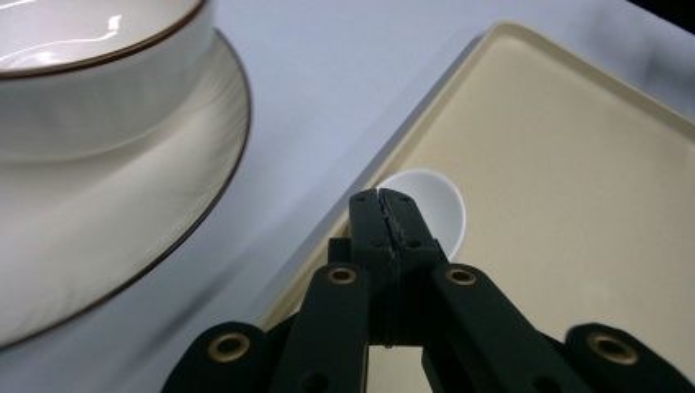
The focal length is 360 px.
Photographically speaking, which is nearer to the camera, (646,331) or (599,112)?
(646,331)

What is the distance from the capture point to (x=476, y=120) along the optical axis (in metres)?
0.227

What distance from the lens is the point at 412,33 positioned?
270 millimetres

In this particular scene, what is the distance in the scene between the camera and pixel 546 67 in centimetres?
28.2

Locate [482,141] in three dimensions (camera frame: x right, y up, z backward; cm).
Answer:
(8.3, 3.4, -21.8)

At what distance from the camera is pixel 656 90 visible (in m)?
0.315

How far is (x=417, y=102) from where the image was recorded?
22.7 centimetres

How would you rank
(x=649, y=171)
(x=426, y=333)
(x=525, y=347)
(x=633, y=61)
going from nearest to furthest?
(x=525, y=347) → (x=426, y=333) → (x=649, y=171) → (x=633, y=61)

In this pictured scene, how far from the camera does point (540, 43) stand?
0.935ft

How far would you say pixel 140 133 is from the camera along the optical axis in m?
0.121

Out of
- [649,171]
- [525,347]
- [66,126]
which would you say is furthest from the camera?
[649,171]

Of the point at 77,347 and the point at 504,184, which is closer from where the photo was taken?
the point at 77,347

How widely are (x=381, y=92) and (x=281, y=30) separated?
0.080m

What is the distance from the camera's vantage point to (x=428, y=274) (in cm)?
7.5

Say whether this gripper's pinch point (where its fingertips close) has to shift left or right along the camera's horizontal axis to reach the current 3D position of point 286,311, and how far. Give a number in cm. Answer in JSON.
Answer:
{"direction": "left", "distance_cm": 3.3}

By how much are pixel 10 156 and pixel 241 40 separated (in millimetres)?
148

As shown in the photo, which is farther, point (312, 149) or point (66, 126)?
point (312, 149)

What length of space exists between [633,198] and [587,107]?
81mm

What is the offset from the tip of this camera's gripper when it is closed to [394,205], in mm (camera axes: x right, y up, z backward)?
(3, 5, 17)

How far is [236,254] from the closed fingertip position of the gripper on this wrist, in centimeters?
7.0

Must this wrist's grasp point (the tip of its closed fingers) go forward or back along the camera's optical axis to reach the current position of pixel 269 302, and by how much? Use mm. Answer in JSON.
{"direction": "forward", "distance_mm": 28}

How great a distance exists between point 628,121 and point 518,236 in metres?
0.171

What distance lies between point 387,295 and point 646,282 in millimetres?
194

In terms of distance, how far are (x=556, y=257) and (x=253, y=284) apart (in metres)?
0.153

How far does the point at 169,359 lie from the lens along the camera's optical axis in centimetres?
12.5

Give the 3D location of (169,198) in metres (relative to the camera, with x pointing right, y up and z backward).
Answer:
(-0.071, -0.001, -0.142)

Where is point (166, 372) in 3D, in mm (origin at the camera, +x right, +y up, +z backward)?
(-63, -61, -123)
